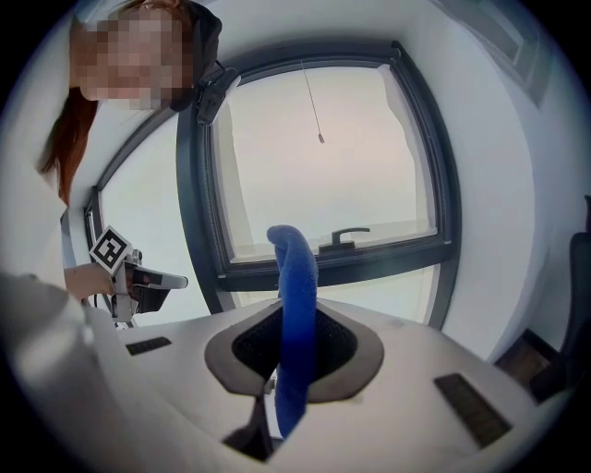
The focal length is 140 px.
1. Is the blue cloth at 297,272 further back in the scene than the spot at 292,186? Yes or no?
No
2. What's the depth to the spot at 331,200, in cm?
~44.9 cm
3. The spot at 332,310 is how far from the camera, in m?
~0.077 m
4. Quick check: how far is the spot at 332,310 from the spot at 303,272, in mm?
~30 mm
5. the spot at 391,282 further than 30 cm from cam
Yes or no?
Yes
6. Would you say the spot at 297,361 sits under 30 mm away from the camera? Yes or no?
No
